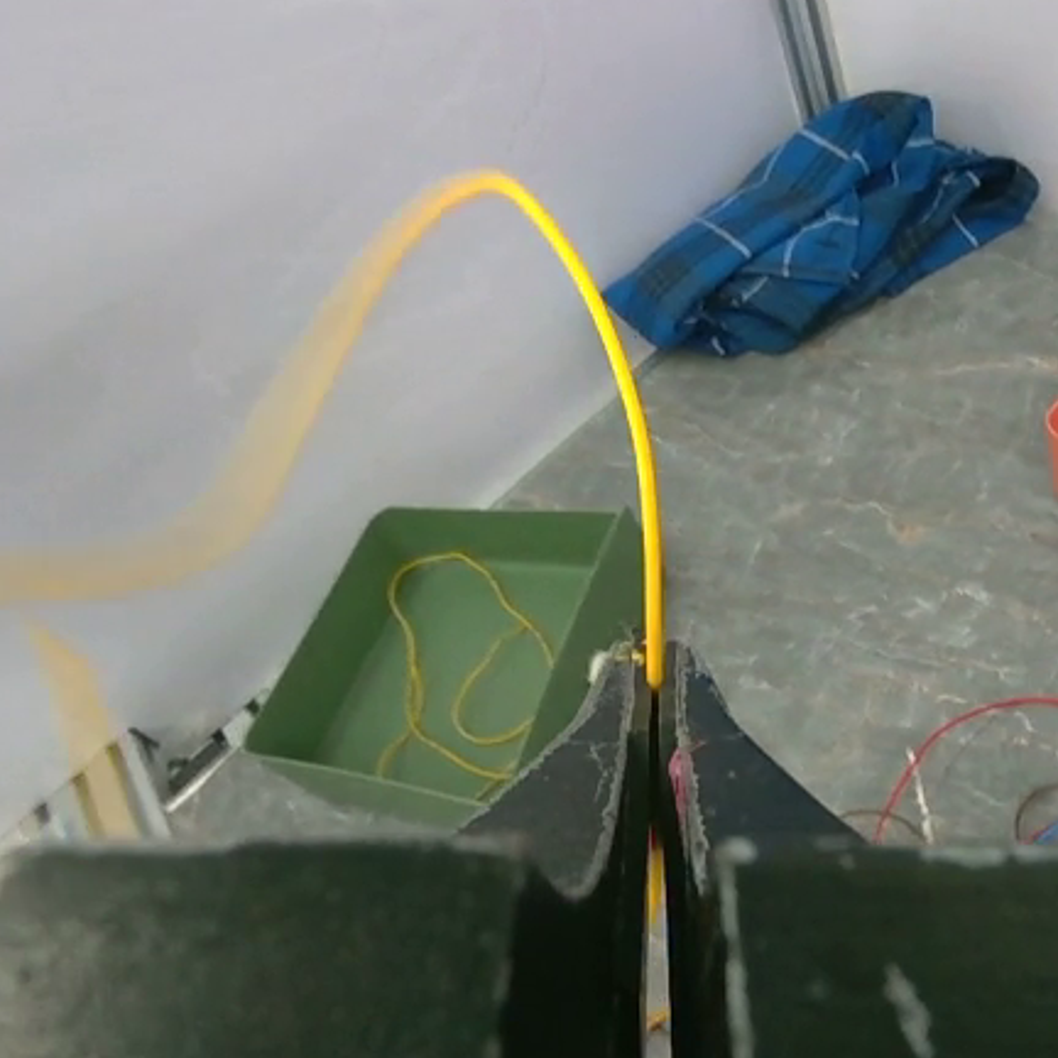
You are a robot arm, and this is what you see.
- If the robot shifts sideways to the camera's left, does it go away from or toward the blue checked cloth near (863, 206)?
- Away from.
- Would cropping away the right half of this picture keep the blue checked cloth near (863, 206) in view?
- No.
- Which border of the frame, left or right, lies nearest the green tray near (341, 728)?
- Left.
